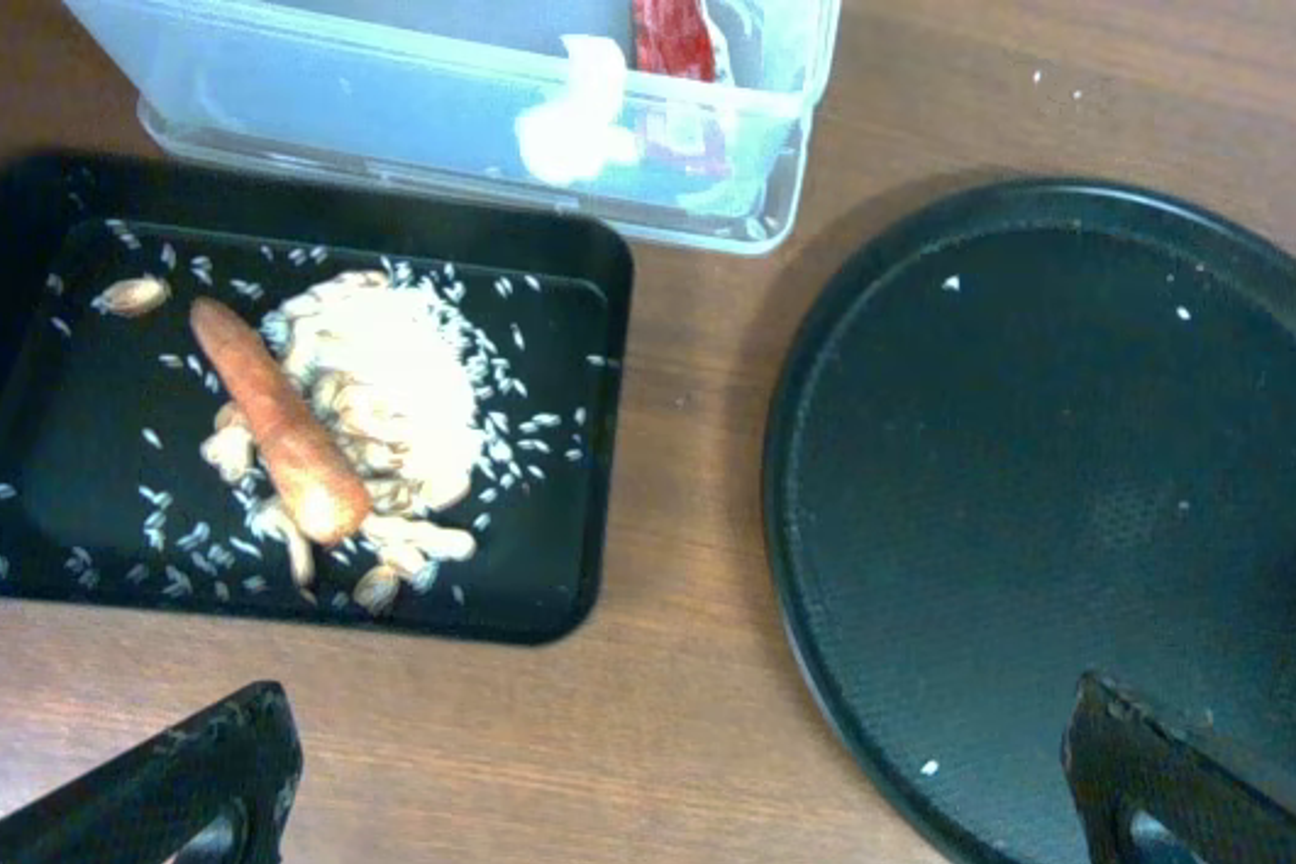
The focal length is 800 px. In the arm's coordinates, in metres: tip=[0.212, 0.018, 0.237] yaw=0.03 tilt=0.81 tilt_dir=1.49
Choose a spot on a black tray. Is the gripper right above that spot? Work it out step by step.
Black tray: at (567, 586)
Spot straight below the gripper: (608, 724)
Error right in the image: about -0.020 m
Error up in the image: about 0.055 m
Image right, in the arm's axes = (cos(yaw), sin(yaw)) = (cos(0.03), sin(0.03)) = (1.000, 0.030)
Image up, in the arm's axes = (-sin(yaw), cos(yaw)) = (-0.030, 1.000)
Move = error right * image right + error up * image up = -0.020 * (1.000, 0.030) + 0.055 * (-0.030, 1.000) = (-0.022, 0.054) m
Target = tip + move = (0.212, 0.018) + (-0.022, 0.054) = (0.190, 0.072) m
Distance to move = sqrt((-0.022)^2 + 0.054^2) = 0.058 m
Lined up (within 0.02 m)? 0.058 >= 0.02, so no
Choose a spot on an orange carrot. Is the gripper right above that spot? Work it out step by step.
Orange carrot: at (279, 445)
Spot straight below the gripper: (608, 724)
Error right in the image: about -0.134 m
Error up in the image: about 0.100 m
Image right, in the arm's axes = (cos(yaw), sin(yaw)) = (cos(0.03), sin(0.03)) = (1.000, 0.030)
Image up, in the arm's axes = (-sin(yaw), cos(yaw)) = (-0.030, 1.000)
Move = error right * image right + error up * image up = -0.134 * (1.000, 0.030) + 0.100 * (-0.030, 1.000) = (-0.137, 0.096) m
Target = tip + move = (0.212, 0.018) + (-0.137, 0.096) = (0.075, 0.114) m
Distance to move = sqrt((-0.137)^2 + 0.096^2) = 0.167 m
Lined up (within 0.02 m)? 0.167 >= 0.02, so no
